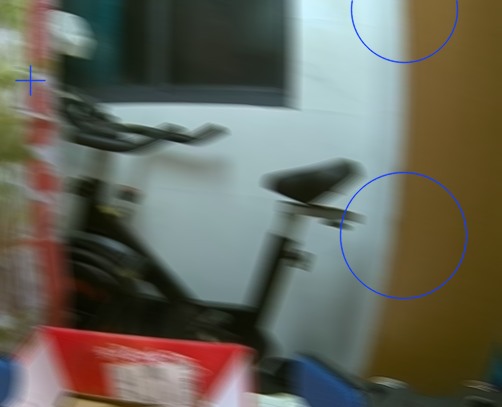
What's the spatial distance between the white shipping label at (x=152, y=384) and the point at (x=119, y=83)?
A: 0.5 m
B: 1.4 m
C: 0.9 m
B
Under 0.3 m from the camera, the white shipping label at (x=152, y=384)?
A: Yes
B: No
B
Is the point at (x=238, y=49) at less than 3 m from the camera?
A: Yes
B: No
A
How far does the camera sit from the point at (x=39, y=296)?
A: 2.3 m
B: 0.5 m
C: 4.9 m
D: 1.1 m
D
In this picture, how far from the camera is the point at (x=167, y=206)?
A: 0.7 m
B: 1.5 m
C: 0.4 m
B
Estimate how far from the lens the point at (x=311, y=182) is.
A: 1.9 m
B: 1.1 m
B
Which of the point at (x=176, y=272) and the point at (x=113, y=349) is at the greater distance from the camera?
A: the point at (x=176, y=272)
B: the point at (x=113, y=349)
A
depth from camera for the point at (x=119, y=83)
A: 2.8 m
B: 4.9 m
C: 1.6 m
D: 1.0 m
C
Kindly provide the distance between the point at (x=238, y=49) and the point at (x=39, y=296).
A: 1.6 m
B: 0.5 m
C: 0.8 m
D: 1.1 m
D
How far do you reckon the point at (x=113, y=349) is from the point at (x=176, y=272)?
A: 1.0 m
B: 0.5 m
A
